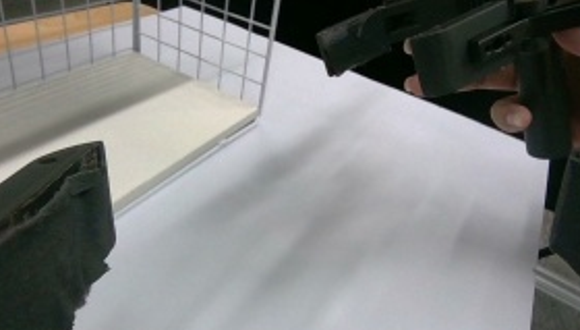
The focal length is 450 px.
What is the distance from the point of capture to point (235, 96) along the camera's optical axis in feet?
1.433

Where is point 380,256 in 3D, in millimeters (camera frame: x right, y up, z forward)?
(60, -61, 305)

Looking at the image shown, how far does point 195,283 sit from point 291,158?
14.7 centimetres

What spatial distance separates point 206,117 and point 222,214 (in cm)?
10.2

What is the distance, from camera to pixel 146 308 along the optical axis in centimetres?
24.2

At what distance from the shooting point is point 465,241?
1.090ft

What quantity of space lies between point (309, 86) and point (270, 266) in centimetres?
25.9

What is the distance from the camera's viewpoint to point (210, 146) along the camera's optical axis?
1.169ft

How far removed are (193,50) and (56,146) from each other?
0.759 feet

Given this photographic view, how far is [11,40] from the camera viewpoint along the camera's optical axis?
448 millimetres

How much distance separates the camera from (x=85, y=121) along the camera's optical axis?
339 mm

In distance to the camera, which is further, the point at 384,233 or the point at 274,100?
the point at 274,100

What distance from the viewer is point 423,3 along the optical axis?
23.2 cm

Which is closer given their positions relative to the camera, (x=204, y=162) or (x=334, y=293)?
(x=334, y=293)

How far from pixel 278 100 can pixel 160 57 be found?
139 millimetres

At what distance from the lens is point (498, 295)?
0.296 m

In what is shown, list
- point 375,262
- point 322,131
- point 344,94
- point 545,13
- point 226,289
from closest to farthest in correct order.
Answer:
point 545,13 < point 226,289 < point 375,262 < point 322,131 < point 344,94

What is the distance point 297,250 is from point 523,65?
17.1 centimetres

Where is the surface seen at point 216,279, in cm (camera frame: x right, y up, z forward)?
(-4.3, -6.6, 26.6)

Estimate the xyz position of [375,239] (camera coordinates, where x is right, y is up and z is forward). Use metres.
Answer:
(0.060, -0.052, 0.317)

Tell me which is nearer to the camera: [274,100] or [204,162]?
[204,162]

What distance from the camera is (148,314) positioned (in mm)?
239

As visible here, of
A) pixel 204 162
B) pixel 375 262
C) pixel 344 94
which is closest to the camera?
pixel 375 262
